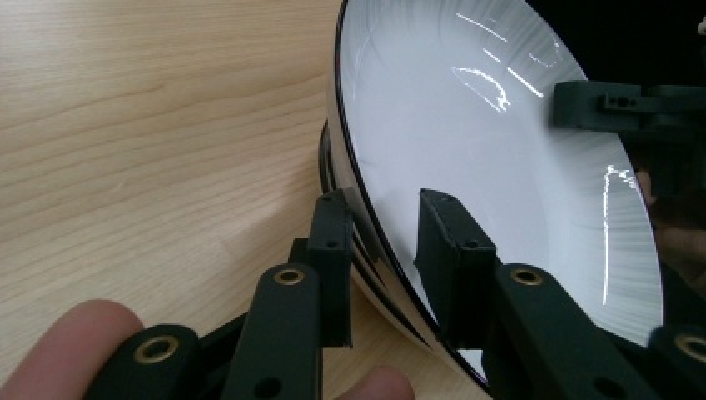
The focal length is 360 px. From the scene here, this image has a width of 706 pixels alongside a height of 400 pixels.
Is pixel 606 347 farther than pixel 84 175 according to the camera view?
No

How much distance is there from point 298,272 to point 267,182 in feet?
0.398

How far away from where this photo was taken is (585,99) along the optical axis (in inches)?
7.07

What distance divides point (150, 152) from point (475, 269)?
0.152 metres

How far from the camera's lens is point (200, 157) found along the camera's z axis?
17.5cm

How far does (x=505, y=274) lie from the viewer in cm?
7.1

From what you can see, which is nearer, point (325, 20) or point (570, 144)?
point (570, 144)

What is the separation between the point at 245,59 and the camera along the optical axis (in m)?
0.226

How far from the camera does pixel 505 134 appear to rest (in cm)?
18.5

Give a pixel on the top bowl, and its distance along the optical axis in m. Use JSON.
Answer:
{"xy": [482, 150], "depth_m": 0.175}

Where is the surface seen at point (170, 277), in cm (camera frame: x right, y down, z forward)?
(-7.1, 3.0, 14.1)

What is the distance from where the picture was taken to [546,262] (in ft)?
0.572

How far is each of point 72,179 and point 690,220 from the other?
0.969 feet

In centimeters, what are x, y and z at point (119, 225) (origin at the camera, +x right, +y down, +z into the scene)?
(-9.2, 1.0, 14.2)

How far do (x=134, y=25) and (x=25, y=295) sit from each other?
15.2 centimetres

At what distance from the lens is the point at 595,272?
176mm

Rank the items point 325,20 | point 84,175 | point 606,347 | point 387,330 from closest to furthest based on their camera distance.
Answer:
point 606,347, point 84,175, point 387,330, point 325,20

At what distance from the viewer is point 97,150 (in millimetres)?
153
